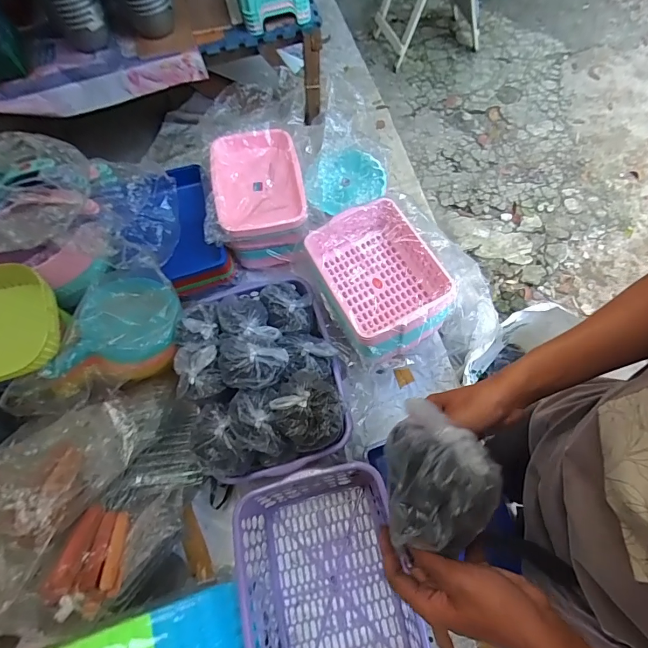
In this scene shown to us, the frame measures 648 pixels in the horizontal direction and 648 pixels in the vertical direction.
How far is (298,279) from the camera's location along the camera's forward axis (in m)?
0.969

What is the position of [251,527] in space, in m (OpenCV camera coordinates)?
(-0.150, 0.431, 0.822)

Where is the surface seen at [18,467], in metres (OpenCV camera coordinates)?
(-0.499, 0.238, 0.675)

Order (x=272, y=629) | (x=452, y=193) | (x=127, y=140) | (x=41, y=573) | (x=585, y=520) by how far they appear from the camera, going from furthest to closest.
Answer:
(x=127, y=140) > (x=452, y=193) > (x=272, y=629) > (x=41, y=573) > (x=585, y=520)

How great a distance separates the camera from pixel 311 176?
1042 mm

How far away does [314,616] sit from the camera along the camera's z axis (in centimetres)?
80.4

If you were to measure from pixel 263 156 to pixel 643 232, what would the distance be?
1.572m

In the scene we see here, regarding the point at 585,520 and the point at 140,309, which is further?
the point at 140,309

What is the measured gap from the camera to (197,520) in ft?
2.954

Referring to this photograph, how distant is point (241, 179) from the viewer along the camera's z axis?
1.055 metres

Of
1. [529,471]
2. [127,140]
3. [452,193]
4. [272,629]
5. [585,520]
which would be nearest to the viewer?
[585,520]

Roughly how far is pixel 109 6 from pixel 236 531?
1623mm

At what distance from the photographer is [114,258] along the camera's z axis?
84.2 centimetres

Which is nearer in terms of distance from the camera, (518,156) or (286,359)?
(286,359)

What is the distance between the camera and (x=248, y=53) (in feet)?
5.003

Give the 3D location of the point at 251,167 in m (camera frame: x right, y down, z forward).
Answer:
(-0.185, -0.406, 1.064)

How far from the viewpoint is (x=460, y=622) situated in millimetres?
302

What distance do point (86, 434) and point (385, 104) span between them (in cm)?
181.5

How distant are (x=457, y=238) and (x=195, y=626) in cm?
151.3

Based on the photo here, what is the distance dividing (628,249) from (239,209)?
5.126 feet

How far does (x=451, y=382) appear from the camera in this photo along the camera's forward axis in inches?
38.11

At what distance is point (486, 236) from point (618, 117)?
0.948m

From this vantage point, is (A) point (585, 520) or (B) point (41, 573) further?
(B) point (41, 573)
